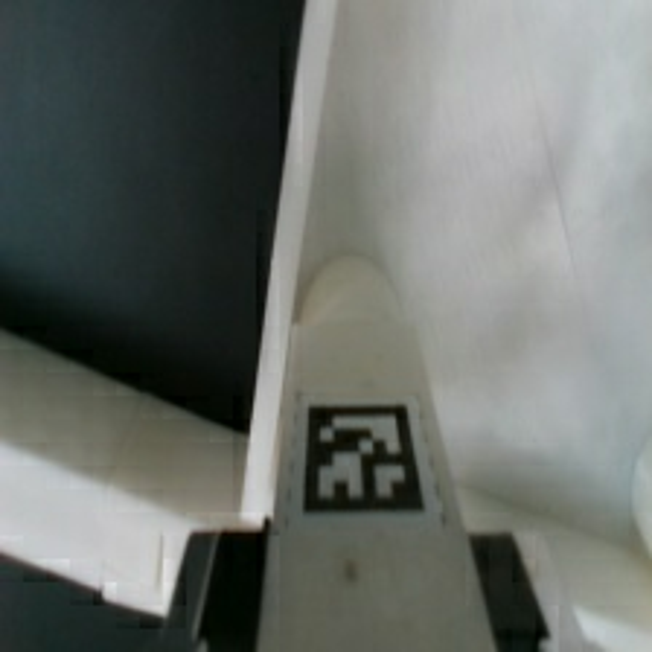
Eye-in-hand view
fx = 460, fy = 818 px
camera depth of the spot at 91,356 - 0.145 m.
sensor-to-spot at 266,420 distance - 0.120 m.
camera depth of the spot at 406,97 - 0.126 m.
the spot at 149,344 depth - 0.144 m.
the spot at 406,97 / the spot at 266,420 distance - 0.062 m.
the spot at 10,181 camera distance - 0.132 m.
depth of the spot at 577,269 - 0.138 m.
